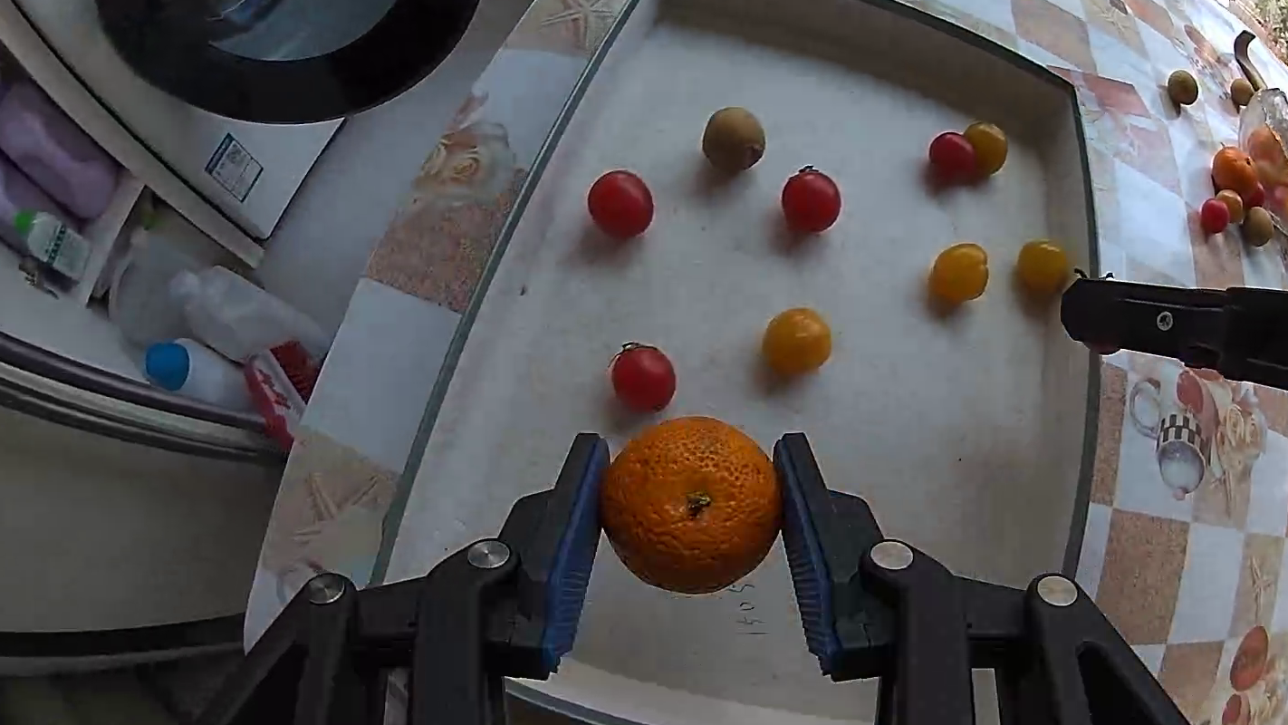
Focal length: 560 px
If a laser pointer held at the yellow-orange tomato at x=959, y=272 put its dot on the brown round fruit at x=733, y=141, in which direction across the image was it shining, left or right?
left

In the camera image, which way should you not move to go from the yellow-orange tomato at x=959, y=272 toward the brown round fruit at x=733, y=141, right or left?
right

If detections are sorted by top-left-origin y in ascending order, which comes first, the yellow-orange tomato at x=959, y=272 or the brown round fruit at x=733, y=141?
the brown round fruit

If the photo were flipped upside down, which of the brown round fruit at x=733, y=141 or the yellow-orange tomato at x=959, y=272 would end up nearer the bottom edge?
the brown round fruit

